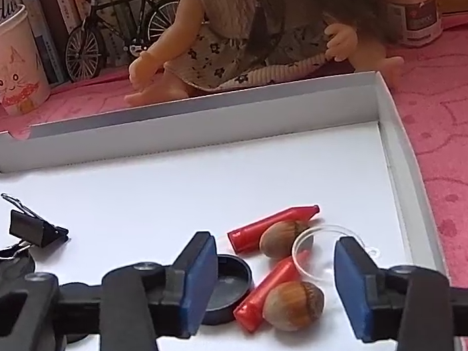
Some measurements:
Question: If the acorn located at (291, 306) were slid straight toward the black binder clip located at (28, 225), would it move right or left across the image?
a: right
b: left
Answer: b

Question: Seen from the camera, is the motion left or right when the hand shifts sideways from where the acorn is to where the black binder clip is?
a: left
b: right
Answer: a

